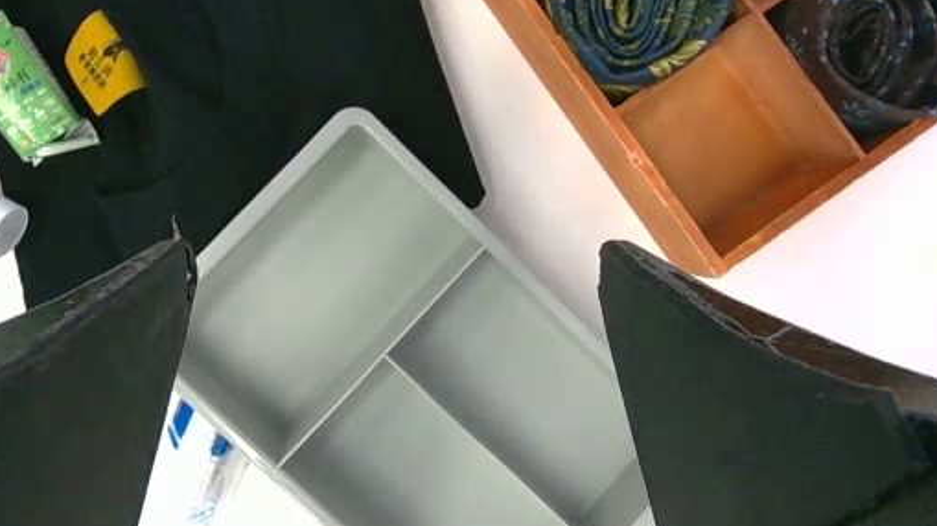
Operator: For alignment with the grey divided tray @ 422,374, is a left correction of the hand required?
Robot: no
